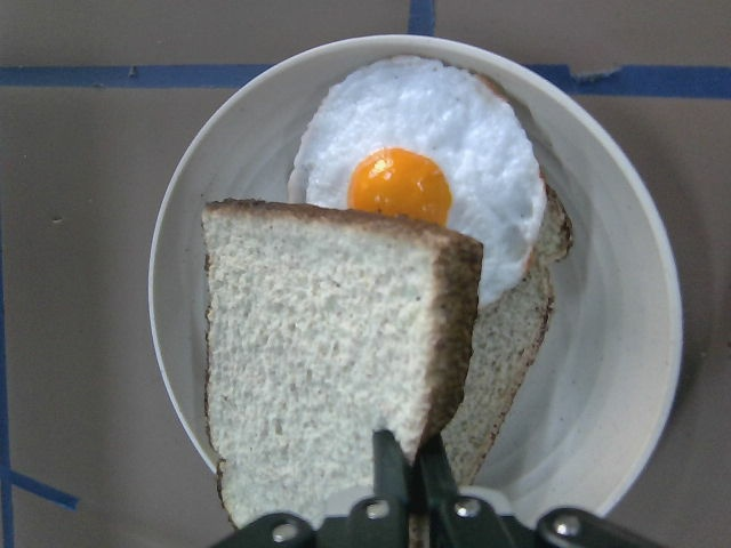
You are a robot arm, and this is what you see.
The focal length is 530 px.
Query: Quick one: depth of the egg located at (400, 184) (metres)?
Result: Somewhere near 0.173 metres.
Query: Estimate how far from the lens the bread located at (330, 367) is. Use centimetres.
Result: About 17.0 centimetres.
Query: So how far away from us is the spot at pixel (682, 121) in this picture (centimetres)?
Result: Somewhere near 17.2 centimetres.
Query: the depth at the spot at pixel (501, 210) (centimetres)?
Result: About 17.1 centimetres.
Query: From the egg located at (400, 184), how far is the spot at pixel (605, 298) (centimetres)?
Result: Looks like 8.3 centimetres.
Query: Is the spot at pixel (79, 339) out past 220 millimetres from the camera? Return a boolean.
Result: True
